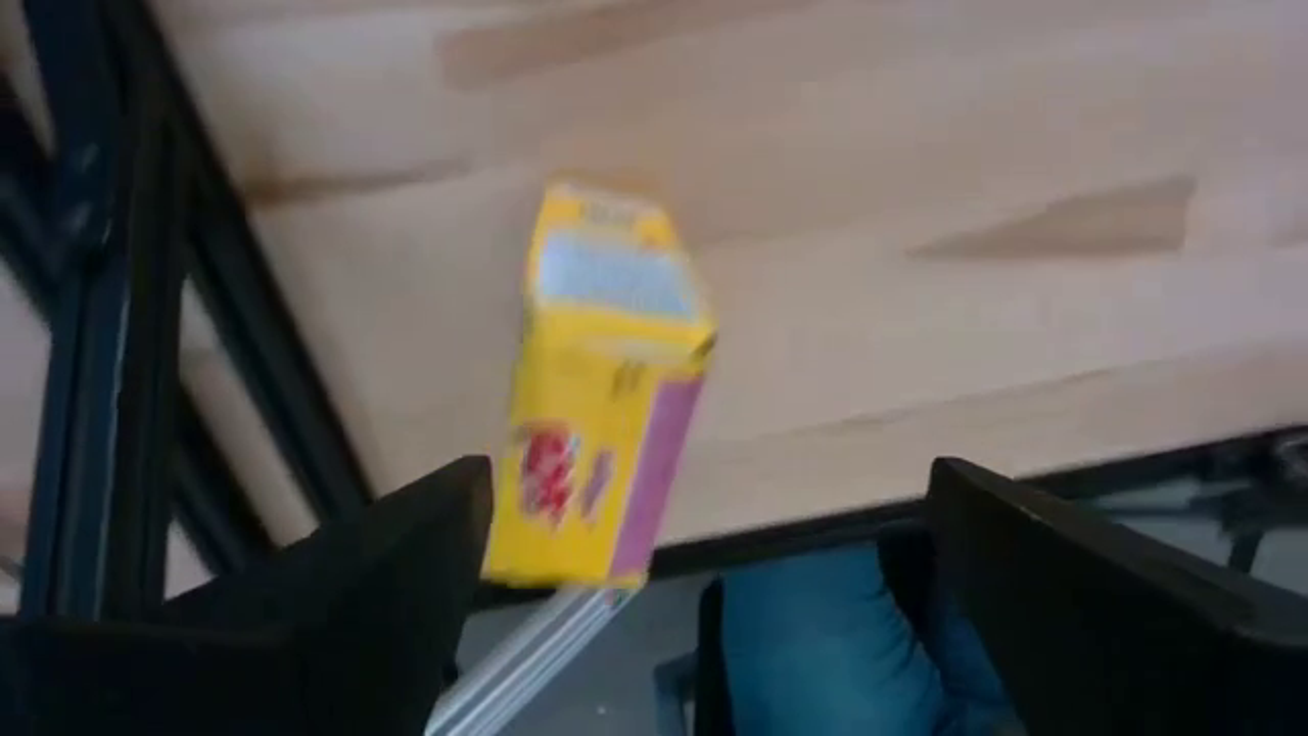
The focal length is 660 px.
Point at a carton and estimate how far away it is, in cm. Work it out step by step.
Position in the image: (620, 330)
Endpoints: (513, 378), (693, 406)
Size in pixels = √((693 - 513)² + (406 - 378)²) = 182 px
Actual size ≈ 3.9 cm
Depth = focal length × actual size / size in pixels = 660 × 3.9 / 182 = 14.1 cm
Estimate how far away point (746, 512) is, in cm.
32.8
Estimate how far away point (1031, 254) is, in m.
0.271
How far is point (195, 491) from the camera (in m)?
0.274
